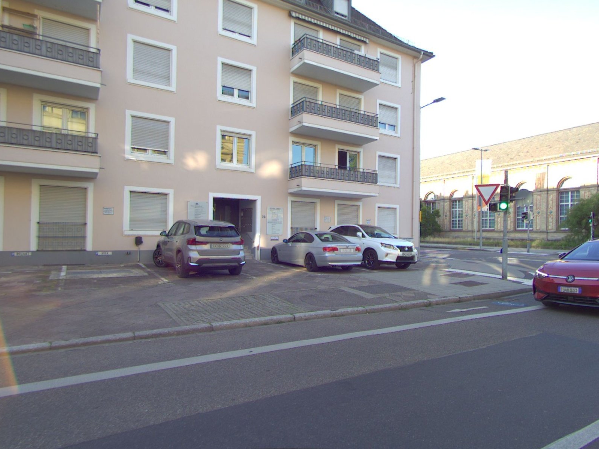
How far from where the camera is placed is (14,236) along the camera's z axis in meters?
11.5

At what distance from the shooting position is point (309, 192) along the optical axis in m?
17.5

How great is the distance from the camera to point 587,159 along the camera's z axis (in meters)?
40.5

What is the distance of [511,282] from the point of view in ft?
37.1

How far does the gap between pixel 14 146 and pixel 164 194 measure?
480 centimetres

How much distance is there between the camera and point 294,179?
637 inches

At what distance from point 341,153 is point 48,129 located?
1449cm

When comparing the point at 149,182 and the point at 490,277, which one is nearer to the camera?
the point at 490,277

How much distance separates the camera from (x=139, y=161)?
44.3 feet

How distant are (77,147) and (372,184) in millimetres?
12391

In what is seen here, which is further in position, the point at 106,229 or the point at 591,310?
the point at 106,229

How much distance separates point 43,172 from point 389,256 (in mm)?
12071

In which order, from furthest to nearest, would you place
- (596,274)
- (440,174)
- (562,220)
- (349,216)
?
(440,174) → (562,220) → (349,216) → (596,274)

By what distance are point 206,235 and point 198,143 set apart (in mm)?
6048

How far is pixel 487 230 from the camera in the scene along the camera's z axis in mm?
50471

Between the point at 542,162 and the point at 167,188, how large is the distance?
151 ft

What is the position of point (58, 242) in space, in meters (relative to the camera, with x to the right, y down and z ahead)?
(-8.13, 0.59, 12.23)

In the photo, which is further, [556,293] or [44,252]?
[44,252]

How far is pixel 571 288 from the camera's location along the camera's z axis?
777 centimetres

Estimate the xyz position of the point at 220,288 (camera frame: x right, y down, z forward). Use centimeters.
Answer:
(-188, 147, 874)

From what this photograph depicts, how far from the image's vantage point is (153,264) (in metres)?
12.5

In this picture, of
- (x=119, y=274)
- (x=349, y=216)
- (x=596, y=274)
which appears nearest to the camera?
(x=596, y=274)

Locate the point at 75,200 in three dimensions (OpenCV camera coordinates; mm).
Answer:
(-7688, -796, 12498)
